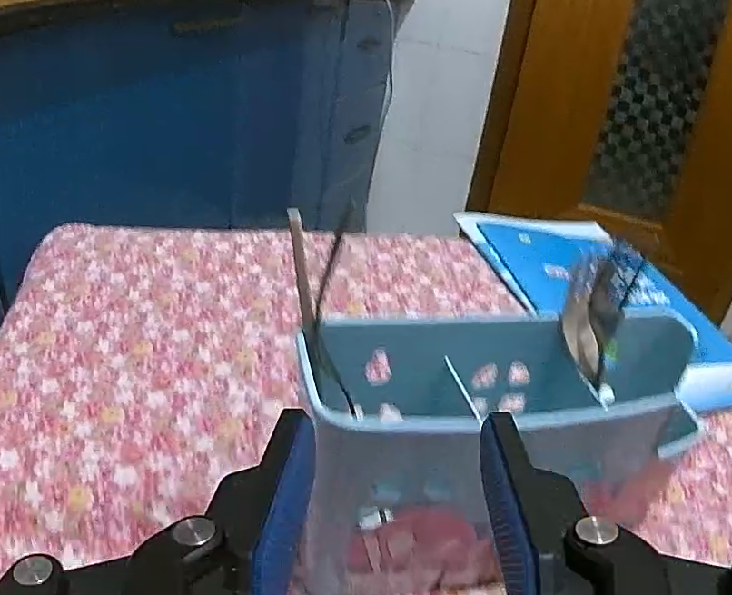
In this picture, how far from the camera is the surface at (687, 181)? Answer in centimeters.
approximately 129.9cm
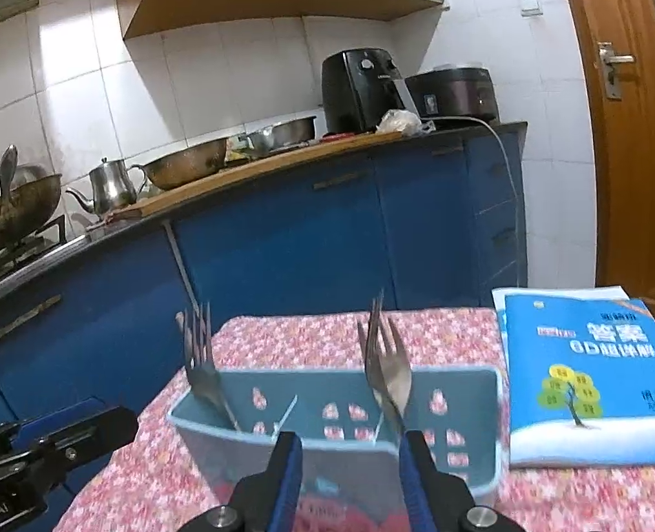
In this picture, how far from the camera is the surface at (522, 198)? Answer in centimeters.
approximately 135.2cm
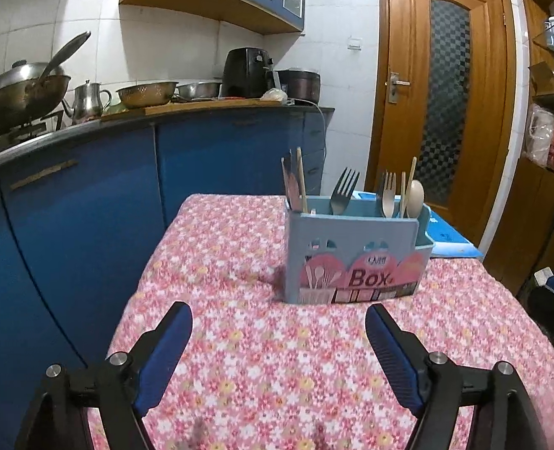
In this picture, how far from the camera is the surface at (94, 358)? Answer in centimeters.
approximately 47.9cm
